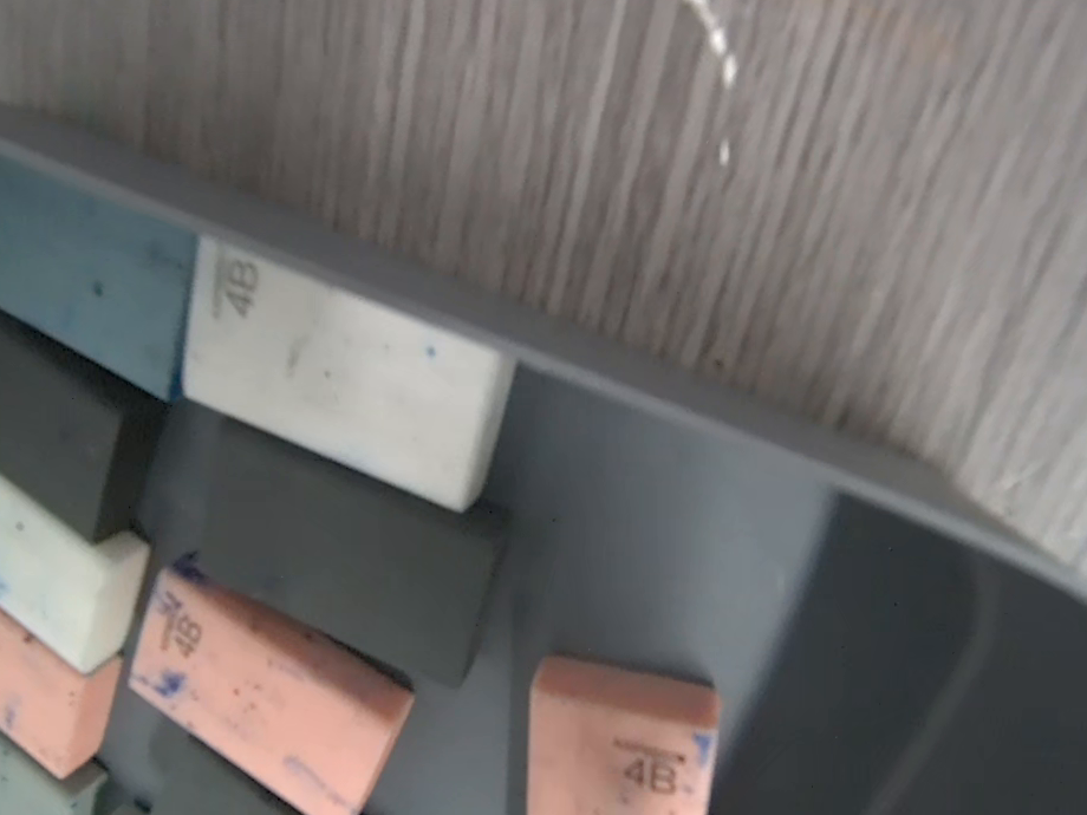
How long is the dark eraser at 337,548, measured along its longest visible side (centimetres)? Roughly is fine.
4

